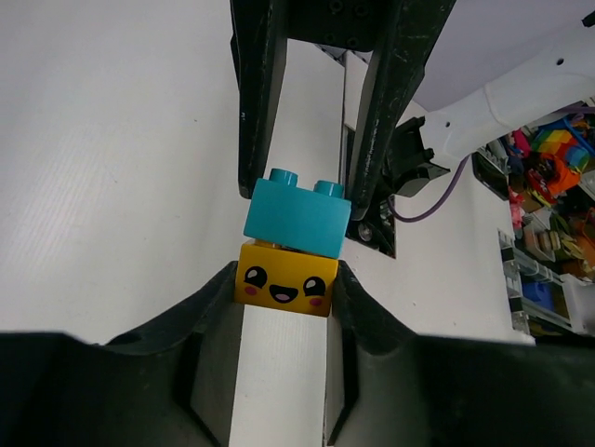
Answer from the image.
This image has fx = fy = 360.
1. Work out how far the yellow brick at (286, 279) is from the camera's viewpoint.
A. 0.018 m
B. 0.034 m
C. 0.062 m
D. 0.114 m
D
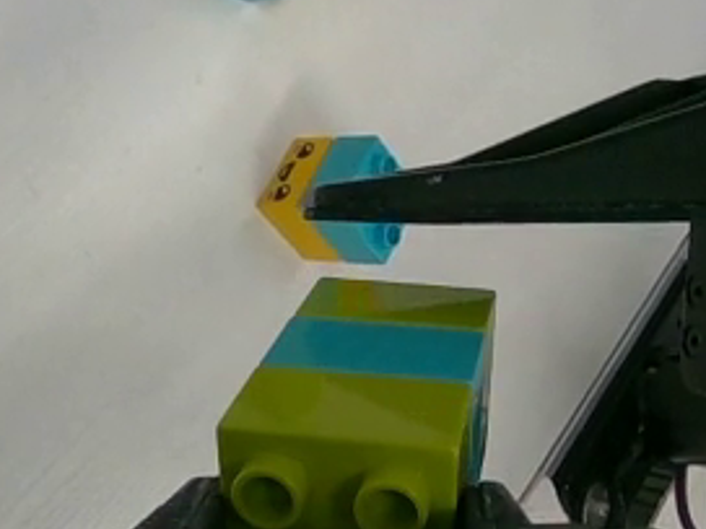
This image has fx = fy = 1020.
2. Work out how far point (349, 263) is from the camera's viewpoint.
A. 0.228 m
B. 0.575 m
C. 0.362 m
C
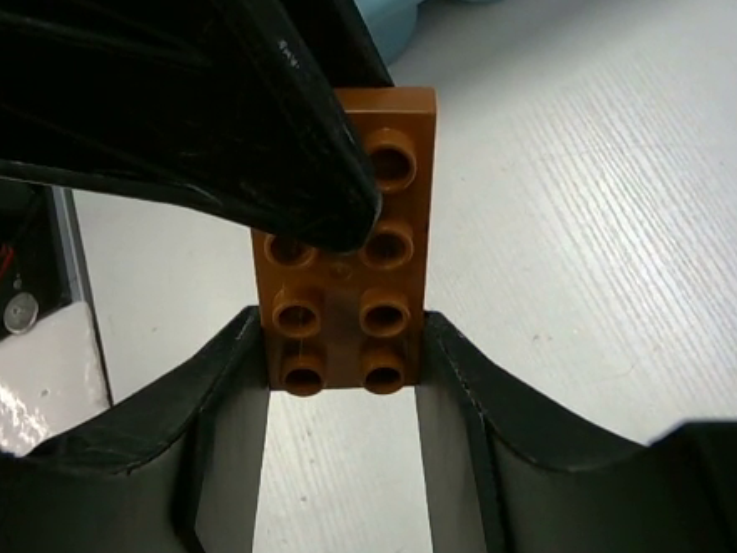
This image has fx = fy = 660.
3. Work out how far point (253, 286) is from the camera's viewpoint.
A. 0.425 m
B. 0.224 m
A
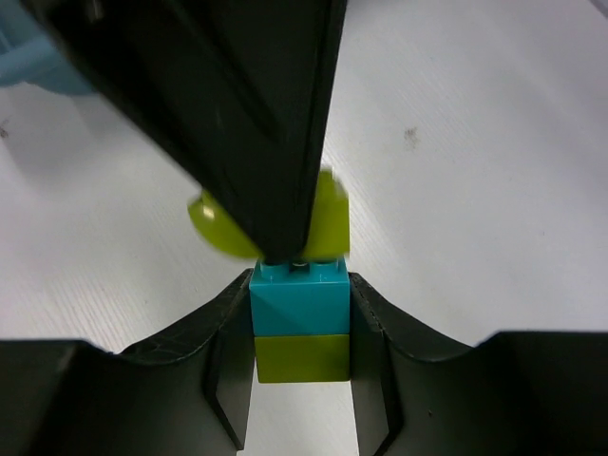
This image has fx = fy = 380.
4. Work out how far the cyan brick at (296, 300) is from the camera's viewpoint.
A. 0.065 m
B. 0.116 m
B
